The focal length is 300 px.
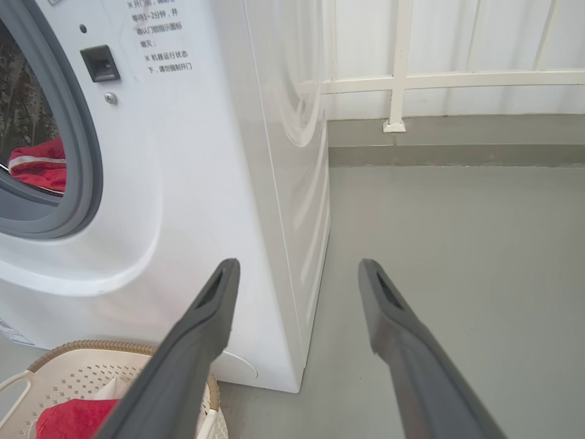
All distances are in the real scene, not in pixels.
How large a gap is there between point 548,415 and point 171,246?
53.9cm

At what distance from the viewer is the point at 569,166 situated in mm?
882

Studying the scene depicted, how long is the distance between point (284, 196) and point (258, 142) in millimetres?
84

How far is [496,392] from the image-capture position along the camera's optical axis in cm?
41.1

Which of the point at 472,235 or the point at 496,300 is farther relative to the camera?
the point at 472,235

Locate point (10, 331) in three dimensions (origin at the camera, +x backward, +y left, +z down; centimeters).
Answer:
(-51.8, 53.0, 20.9)

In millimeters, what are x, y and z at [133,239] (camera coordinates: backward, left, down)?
(-300, 162, 21)

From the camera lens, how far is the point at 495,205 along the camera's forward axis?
2.556 feet

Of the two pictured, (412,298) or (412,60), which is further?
(412,60)

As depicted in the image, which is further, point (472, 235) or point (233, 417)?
point (472, 235)

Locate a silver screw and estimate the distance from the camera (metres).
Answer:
[110,97], 0.215 metres

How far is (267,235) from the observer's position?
10.10 inches

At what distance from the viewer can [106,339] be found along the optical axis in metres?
0.43

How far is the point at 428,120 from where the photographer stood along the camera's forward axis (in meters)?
1.14

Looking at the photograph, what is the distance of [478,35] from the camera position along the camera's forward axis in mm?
915

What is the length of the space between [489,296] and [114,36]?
0.66m

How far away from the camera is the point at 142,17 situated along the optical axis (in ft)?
0.55

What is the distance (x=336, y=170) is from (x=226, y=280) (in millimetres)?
987
